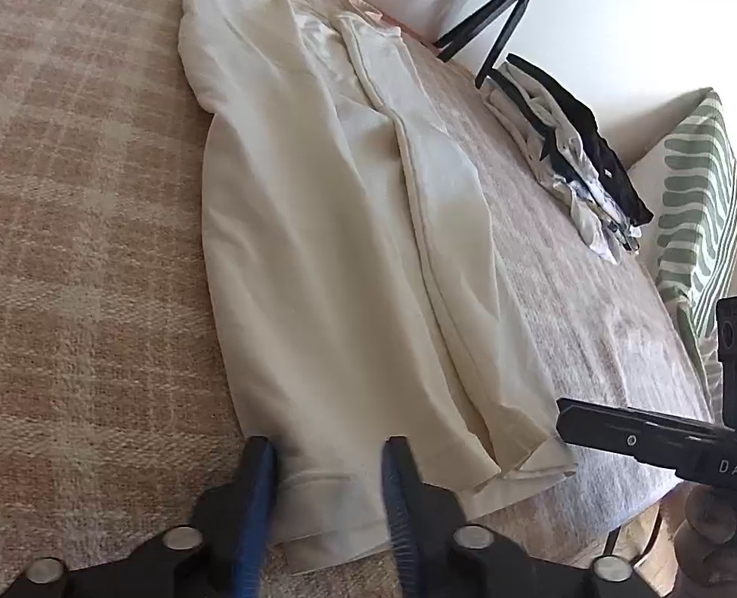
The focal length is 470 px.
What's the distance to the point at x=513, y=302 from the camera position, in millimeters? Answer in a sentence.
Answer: I'd estimate 272 mm.
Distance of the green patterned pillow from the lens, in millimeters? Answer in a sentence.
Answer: That's 797 mm.
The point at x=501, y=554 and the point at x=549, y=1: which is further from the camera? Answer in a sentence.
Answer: The point at x=549, y=1 sits farther back.
